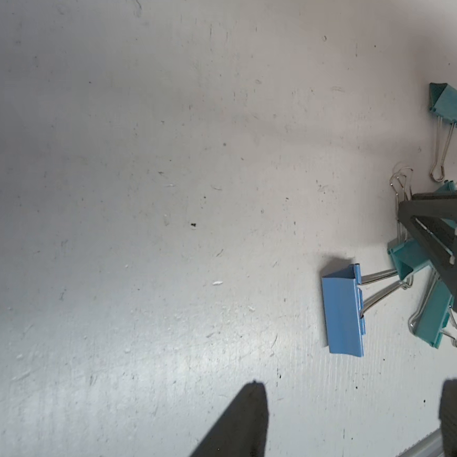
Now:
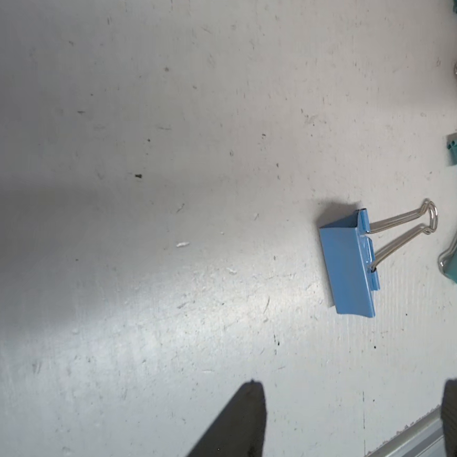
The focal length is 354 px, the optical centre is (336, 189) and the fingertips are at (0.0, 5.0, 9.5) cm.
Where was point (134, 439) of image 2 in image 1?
[156, 455]
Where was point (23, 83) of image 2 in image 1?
[125, 149]
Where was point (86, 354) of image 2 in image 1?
[132, 372]
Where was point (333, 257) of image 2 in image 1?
[331, 302]
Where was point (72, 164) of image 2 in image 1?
[148, 212]
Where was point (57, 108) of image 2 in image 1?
[145, 169]
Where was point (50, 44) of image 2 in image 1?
[148, 122]
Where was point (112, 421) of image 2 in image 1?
[141, 435]
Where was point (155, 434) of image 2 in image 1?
[173, 451]
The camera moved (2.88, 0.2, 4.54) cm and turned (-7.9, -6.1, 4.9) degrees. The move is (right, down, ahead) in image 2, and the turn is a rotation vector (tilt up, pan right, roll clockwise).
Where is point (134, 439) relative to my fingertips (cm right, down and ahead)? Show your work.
Match in image 1: (156, 455)
Lens distortion: small
Corrected for the turn = (156, 455) rotated by (7.9, 6.1, -4.9) degrees = (232, 387)
Parallax in x = 232 - 134 = 98 px
Pixels from centre = 232 - 336 = -104 px
Depth = (focal length * move right - pixels from centre * move ahead) / parallax = (354 * 2.88 - (-104) * 4.54) / 98 = (1019.52 - (-472.16)) / 98 = 1491.68 / 98 = 15.2 cm
Right of the camera: about -8.8 cm
Down from the camera: about 10.1 cm
From the fingertips = (right, down, depth) - fingertips = (-8.8, 10.1, 15.2) - (0.0, 5.0, 9.5) = (-8.8, 5.1, 5.7) cm
If I closed now, would that point be between the fingertips? no
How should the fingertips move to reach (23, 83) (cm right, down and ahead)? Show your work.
Match in image 1: (125, 149)
Lens distortion: small
Corrected for the turn = (125, 149) rotated by (7.9, 6.1, -4.9) degrees = (165, 118)
Parallax in x = 165 - 23 = 142 px
Pixels from centre = 165 - 336 = -171 px
Depth = (focal length * move right - pixels from centre * move ahead) / parallax = (354 * 2.88 - (-171) * 4.54) / 142 = (1019.52 - (-776.34)) / 142 = 1795.86 / 142 = 12.6 cm
Right of the camera: about -11.2 cm
Down from the camera: about -3.6 cm
From the fingertips = (right, down, depth) - fingertips = (-11.2, -3.6, 12.6) - (0.0, 5.0, 9.5) = (-11.2, -8.6, 3.1) cm
If I closed now, would that point be between the fingertips? no
